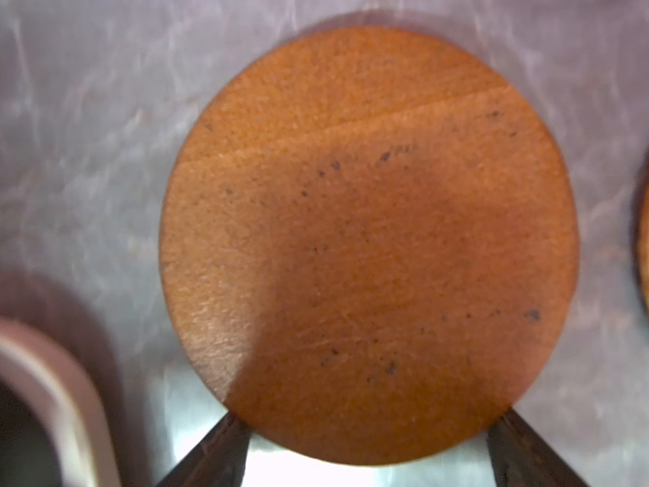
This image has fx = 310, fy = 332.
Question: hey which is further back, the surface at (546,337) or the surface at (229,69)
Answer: surface at (229,69)

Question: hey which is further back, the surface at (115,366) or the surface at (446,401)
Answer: surface at (115,366)

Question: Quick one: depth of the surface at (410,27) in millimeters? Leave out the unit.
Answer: 85

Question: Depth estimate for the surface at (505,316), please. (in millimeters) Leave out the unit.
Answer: 72

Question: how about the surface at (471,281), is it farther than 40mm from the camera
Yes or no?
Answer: yes

